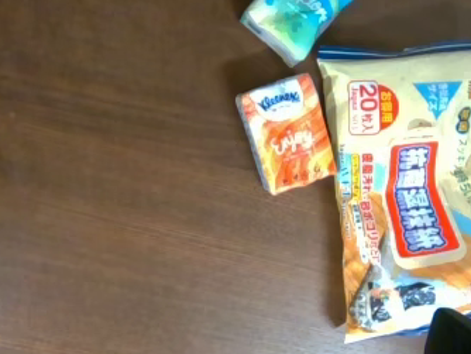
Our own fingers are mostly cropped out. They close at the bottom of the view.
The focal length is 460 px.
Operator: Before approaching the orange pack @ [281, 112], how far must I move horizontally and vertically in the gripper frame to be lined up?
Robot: right by 0.051 metres, down by 0.026 metres
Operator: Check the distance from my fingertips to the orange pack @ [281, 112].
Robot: 0.235 metres
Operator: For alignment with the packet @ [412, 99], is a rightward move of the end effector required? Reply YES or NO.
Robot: YES
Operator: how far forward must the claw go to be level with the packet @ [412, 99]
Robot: 0.240 metres
